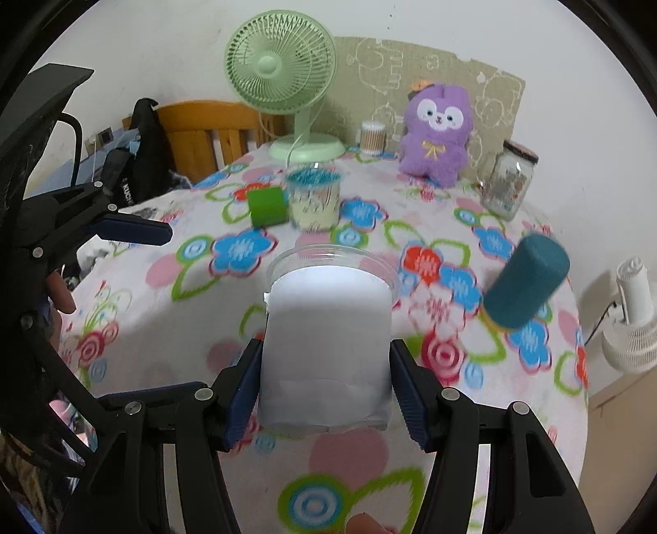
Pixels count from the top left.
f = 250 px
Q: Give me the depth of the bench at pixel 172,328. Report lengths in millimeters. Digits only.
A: 222
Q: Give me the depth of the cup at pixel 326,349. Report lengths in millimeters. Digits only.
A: 95
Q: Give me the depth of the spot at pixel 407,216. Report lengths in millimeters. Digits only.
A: 359
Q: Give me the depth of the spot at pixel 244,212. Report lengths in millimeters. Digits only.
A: 356
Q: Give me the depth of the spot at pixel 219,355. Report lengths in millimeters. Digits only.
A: 209
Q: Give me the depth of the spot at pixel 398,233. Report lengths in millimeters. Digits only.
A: 329
